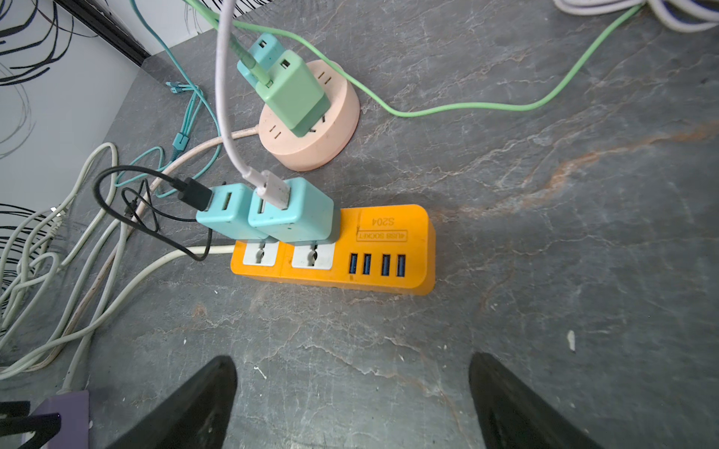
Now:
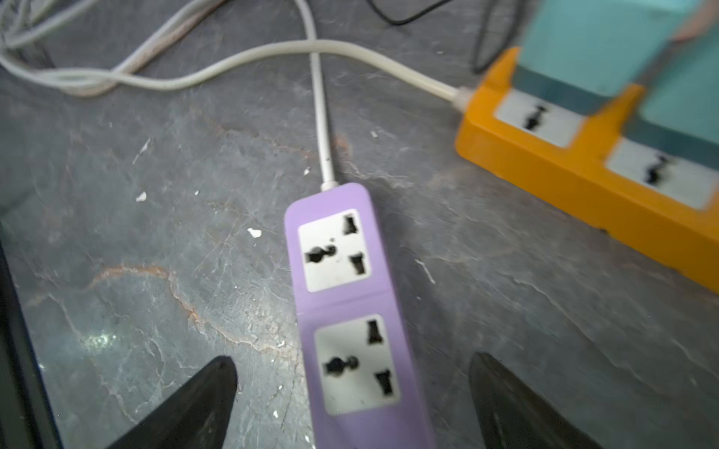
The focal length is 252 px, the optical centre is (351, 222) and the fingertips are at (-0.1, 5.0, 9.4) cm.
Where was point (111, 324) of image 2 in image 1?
out of view
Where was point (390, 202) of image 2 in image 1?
[233, 334]
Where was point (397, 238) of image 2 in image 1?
[241, 358]
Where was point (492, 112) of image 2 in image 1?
[242, 261]
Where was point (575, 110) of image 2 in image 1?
[272, 241]
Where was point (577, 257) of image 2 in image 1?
[330, 311]
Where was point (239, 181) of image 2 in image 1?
[148, 373]
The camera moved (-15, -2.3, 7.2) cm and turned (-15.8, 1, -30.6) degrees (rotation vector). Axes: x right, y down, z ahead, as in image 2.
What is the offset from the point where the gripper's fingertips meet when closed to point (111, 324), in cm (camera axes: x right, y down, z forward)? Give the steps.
Match in image 1: out of view, so can't triangulate
Depth ≈ 18.7 cm
Right of the camera ≈ -17.9 cm
Down from the camera ≈ 7.1 cm
From the fingertips = (right, down, depth) - fingertips = (-17.9, 7.1, 18.7) - (-0.1, 5.0, 9.4) = (-17.8, 2.1, 9.3) cm
Between the fingers? no
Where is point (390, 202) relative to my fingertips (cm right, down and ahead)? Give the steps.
Match in image 1: (233, 334)
Lens distortion: small
With the camera's turn undone = (233, 334) rotated by (15.8, -1, 30.6) degrees = (212, 190)
Disparity in x = 212 - 390 = -178 px
Pixels from centre = 212 - 351 = -139 px
Depth = (focal length × move right - pixels from centre × move ahead) / disparity = (252 × (-15) - (-139) × 7.2) / (-178) = (-3780 - (-1000.8)) / (-178) = -2779.2 / (-178) = 15.6 cm
Right of the camera = (x - centre x) × depth / focal length = (390 - 351) × 15.6 / 252 = 2.4 cm
Down from the camera = (y - centre y) × depth / focal length = (202 - 222) × 15.6 / 252 = -1.2 cm
From the fingertips = (right, down, depth) - fingertips = (2.4, -1.2, 15.6) - (-0.1, 5.0, 9.4) = (2.5, -6.2, 6.2) cm
Between the fingers? no
